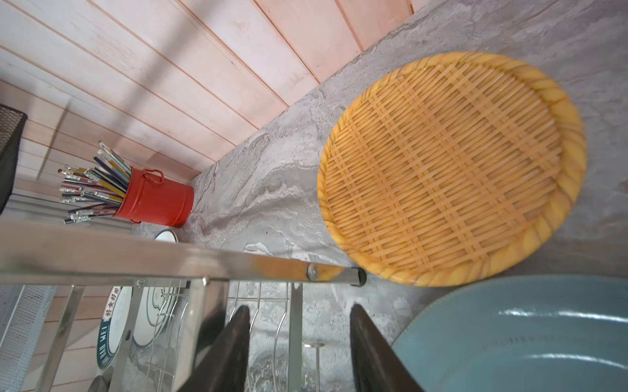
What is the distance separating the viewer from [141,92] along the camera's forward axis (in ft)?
1.133

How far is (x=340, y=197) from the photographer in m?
0.215

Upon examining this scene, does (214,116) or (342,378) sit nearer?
(342,378)

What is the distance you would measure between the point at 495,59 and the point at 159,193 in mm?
496

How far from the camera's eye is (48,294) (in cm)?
51.3

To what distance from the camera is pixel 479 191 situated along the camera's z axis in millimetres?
152

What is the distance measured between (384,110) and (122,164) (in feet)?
1.403

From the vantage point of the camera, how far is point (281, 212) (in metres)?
0.291

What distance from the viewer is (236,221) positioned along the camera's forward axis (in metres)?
0.349

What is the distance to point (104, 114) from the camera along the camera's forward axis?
37.6 centimetres

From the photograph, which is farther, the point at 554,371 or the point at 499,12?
the point at 499,12

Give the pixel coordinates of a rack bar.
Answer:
(295,326)

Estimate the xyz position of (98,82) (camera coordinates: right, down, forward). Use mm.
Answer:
(-299, -154, 328)

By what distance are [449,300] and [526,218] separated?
0.064 m

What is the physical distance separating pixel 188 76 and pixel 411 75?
0.300 meters

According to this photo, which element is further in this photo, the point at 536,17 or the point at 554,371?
the point at 536,17

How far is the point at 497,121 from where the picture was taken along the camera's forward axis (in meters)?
0.156

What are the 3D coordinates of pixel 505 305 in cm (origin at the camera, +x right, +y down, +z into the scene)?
(11.7, 6.0, 12.4)
